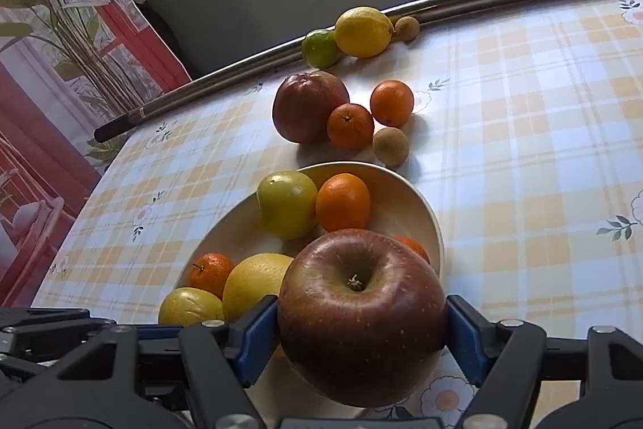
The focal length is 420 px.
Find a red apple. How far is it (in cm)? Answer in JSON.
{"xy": [361, 305], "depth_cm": 11.4}
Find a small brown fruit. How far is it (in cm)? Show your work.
Location: (389, 143)
Edges: (372, 147), (408, 147)
Span in the image = 408 − 372 = 36 px
Physical span ≈ 2.7 cm
Distance = focal length × physical span ÷ span in the image = 420 × 2.7 ÷ 36 = 31.5 cm
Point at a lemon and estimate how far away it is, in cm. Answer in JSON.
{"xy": [364, 31], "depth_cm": 41.5}
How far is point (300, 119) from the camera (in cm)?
34.8
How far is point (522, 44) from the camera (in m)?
0.35
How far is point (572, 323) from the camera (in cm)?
18.4
